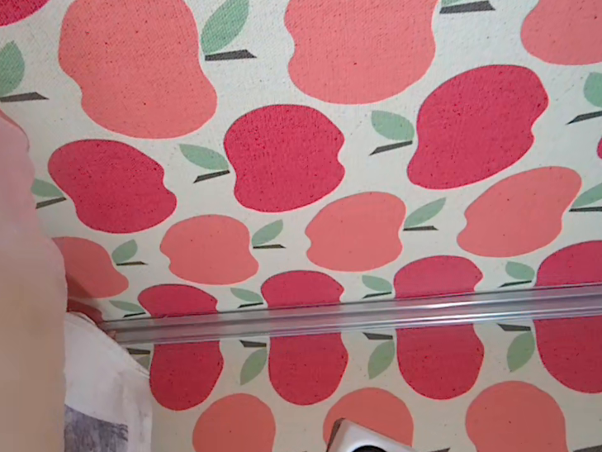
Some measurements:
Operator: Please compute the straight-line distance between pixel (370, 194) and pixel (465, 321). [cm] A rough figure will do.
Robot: About 34 centimeters
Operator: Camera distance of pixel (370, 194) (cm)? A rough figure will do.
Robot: About 71 centimeters
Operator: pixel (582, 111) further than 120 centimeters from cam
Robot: No
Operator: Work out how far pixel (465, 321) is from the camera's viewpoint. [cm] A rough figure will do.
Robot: About 95 centimeters
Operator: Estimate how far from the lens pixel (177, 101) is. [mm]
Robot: About 527 millimeters
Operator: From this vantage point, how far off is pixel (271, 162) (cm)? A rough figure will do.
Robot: About 63 centimeters
